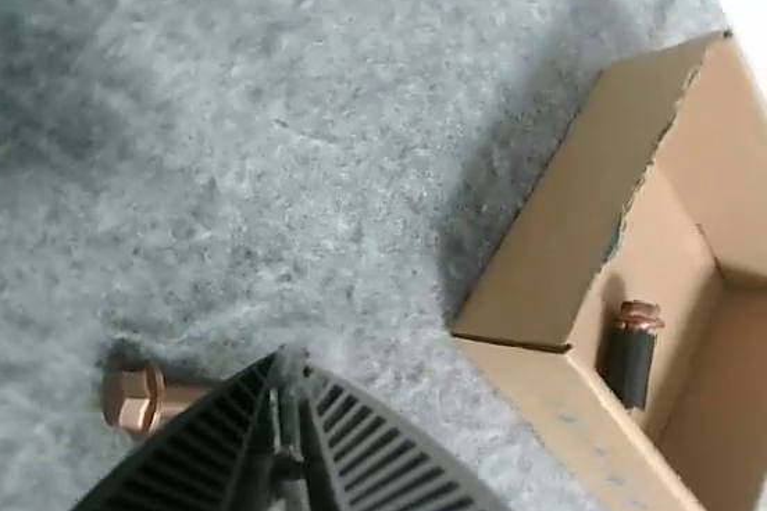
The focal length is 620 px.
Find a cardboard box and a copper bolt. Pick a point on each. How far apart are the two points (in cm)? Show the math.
Cardboard box: at (645, 208), depth ≈ 29.5 cm
Copper bolt: at (138, 400), depth ≈ 15.4 cm
Gap across the image ≈ 20.6 cm
Depth gap = 29.5 − 15.4 = 14.1 cm
Straight-line distance = √(gap across the image² + depth gap²) = √(20.6² + 14.1²) = 25.0 cm
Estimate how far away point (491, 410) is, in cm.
24.2
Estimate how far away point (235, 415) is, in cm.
10.8
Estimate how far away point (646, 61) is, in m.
0.258
